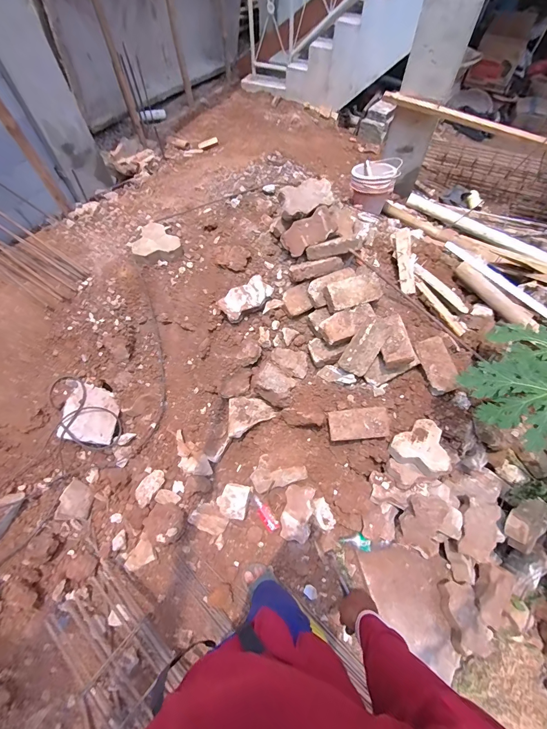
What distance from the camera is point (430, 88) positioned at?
1.939 meters

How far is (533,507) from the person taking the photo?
44.97 inches

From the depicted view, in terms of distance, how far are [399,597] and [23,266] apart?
7.256ft

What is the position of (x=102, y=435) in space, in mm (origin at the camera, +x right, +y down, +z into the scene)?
(-712, 297, 1353)

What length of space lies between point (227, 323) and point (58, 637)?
1254 mm

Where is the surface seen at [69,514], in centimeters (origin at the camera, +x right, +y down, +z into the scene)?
(-80.8, 59.2, 128.4)

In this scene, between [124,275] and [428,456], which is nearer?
[428,456]

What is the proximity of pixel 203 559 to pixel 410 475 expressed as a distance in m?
0.855

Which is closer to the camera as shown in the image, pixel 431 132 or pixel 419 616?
pixel 419 616

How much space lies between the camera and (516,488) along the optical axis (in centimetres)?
120.1

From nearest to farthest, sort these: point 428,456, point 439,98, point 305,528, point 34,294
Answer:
point 428,456, point 305,528, point 34,294, point 439,98

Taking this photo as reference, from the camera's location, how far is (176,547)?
128.5 centimetres

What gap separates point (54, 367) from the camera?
135.9 centimetres

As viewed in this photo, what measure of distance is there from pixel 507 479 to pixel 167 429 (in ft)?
4.549

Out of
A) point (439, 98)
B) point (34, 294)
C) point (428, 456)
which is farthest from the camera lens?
point (439, 98)

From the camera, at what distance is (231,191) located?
4.771 feet

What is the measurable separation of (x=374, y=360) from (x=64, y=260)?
4.480 ft

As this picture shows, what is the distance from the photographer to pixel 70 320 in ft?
4.473

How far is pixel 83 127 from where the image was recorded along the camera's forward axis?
2170mm

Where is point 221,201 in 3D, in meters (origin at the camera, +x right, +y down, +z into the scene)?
(-0.231, -0.727, 1.444)

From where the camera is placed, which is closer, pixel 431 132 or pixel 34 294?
pixel 34 294

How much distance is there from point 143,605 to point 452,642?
43.19 inches

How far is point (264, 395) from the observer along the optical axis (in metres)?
1.270
